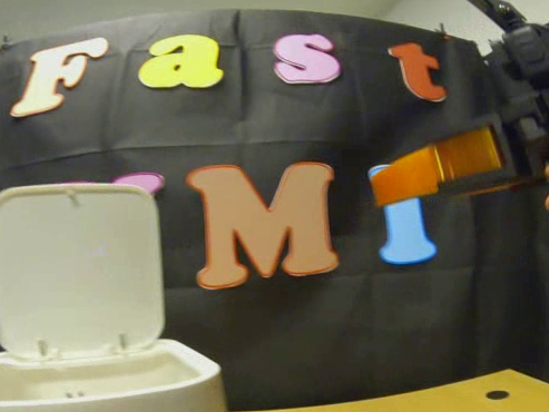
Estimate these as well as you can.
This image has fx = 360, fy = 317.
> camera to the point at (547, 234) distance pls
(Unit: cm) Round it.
69 cm
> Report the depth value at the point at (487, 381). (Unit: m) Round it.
0.60 m
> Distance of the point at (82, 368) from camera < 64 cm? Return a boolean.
true
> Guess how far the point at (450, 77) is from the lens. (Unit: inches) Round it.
35 in
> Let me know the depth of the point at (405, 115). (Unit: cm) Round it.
92 cm
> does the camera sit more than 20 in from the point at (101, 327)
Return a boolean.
false
